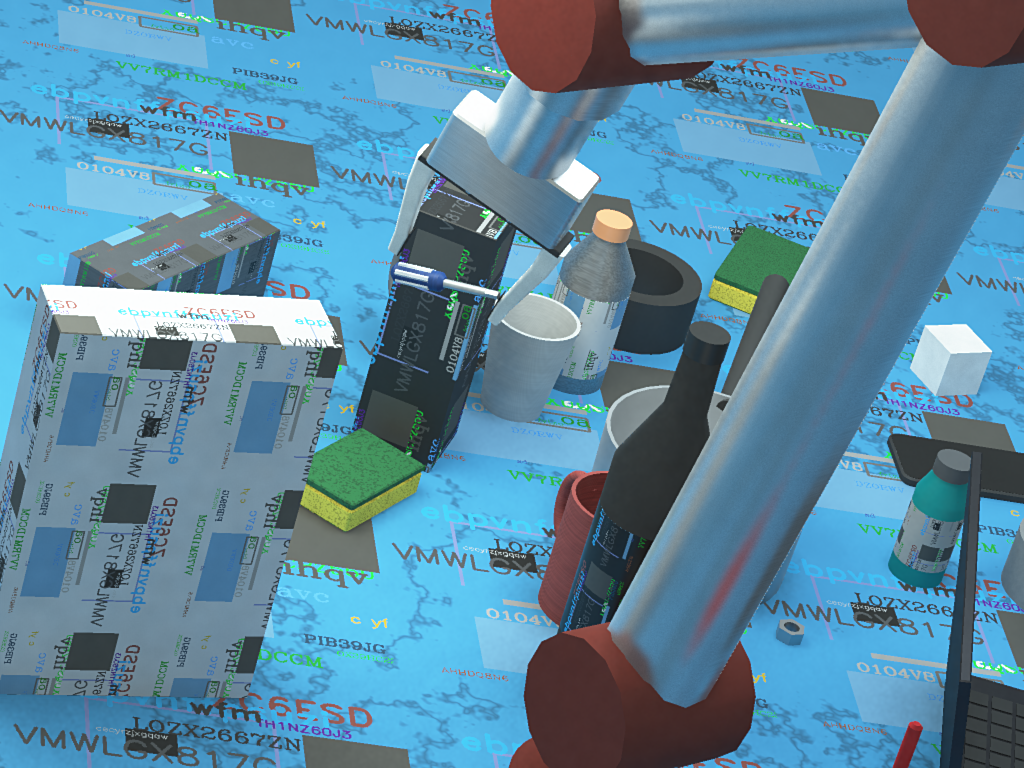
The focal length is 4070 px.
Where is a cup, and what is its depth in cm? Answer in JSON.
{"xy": [527, 357], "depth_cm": 320.3}
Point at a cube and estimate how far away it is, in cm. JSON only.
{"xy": [950, 360], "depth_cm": 344.2}
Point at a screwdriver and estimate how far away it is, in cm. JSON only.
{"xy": [434, 280], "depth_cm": 285.6}
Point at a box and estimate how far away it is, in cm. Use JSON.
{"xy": [434, 327], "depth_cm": 308.6}
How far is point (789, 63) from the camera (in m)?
3.957
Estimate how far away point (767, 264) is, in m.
3.529
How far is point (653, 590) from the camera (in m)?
2.661
